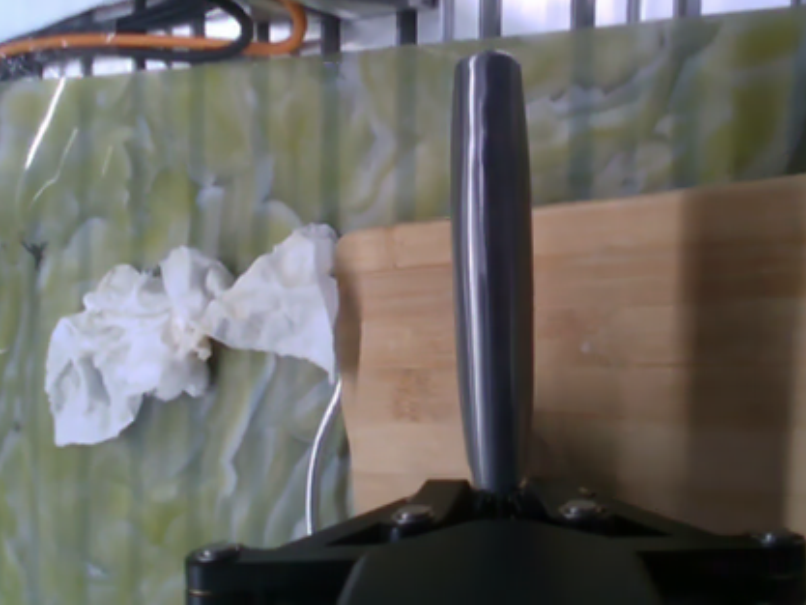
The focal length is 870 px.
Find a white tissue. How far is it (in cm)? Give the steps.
Location: (130, 346)
Endpoints: (170, 252), (208, 382)
Span in the image = √((208 - 170)² + (382 - 252)²) = 135 px
Real span ≈ 6.3 cm
Depth = focal length × real span / span in the image = 870 × 6.3 / 135 = 40.6 cm
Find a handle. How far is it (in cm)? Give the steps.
Location: (491, 190)
Endpoints: (487, 53), (497, 493)
Span in the image = √((497 - 487)² + (493 - 53)²) = 440 px
Real span ≈ 7.8 cm
Depth = focal length × real span / span in the image = 870 × 7.8 / 440 = 15.4 cm
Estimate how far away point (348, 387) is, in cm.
35.2
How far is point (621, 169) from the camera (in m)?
0.316
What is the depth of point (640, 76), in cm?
31.3
